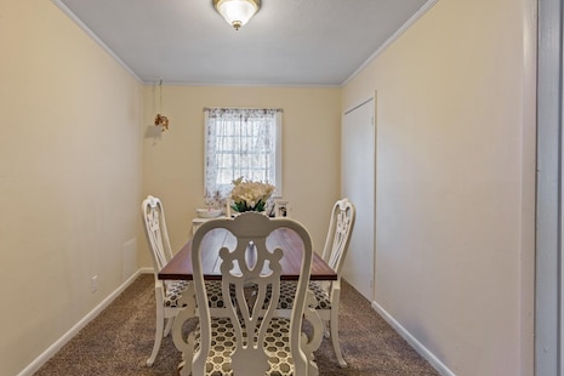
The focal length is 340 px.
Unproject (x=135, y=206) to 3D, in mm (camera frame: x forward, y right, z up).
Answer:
(3635, -1652, -210)

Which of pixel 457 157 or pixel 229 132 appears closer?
pixel 457 157

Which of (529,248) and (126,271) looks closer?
(529,248)

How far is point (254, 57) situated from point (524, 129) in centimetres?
229

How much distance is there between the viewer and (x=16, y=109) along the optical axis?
65.2 inches

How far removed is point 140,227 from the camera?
377 cm

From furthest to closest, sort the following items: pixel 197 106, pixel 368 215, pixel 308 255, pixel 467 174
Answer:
pixel 197 106, pixel 368 215, pixel 467 174, pixel 308 255

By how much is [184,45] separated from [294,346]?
2.53m

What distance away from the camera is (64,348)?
2126 millimetres

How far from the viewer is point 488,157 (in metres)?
1.74

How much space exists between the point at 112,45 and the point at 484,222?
3006mm

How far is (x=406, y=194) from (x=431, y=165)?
1.20 ft

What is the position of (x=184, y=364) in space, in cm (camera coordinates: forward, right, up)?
(170, -50, -90)

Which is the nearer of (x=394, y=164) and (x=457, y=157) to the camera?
(x=457, y=157)

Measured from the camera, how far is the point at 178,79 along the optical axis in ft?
12.3

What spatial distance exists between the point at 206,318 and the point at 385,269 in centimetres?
204

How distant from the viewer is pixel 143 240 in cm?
384

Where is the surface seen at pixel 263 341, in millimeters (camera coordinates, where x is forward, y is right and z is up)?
(1273, -75, -572)

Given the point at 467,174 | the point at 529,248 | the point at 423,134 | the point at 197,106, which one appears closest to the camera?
the point at 529,248

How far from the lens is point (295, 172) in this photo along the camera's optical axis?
4.09m

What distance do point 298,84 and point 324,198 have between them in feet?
4.59

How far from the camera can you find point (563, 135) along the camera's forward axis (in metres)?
1.47

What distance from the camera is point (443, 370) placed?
6.76ft
